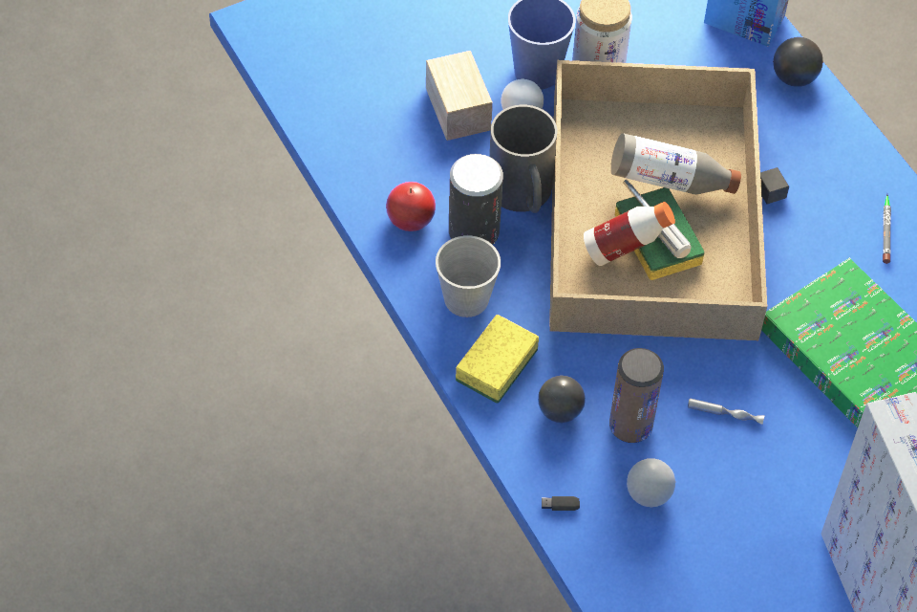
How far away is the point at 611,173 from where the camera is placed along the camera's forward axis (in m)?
2.625

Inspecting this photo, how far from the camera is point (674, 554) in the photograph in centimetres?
237.3

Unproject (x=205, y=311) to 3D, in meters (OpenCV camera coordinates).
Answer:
(-0.441, 0.009, 3.571)

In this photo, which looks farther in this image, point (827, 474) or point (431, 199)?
point (431, 199)

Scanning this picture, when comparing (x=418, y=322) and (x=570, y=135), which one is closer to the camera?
(x=418, y=322)

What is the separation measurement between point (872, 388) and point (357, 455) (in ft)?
3.834

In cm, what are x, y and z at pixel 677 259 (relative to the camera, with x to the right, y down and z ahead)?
(27.6, -5.8, 257.5)

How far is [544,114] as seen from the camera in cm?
259.6

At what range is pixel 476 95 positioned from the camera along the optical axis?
2683 millimetres

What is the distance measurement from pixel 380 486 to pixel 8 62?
1.164 metres

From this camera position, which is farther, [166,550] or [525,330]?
[166,550]

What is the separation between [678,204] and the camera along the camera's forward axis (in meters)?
2.658

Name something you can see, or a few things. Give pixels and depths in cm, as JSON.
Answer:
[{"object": "ball", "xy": [650, 482], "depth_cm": 236.5}, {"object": "cup", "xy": [467, 273], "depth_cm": 257.2}]

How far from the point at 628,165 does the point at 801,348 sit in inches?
12.69

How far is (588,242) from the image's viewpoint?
256.8 cm

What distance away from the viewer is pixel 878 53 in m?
3.943

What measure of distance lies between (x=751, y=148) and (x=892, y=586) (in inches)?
26.97

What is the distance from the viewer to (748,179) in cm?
266.5
